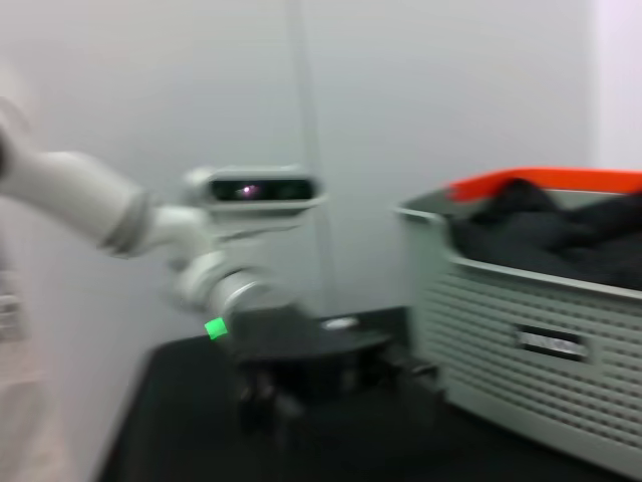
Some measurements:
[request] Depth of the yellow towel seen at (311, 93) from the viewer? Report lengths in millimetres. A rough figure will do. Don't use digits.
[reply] Can't see any yellow towel.
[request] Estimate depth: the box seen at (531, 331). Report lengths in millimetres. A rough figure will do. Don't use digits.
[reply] Four hundred sixty-five millimetres.
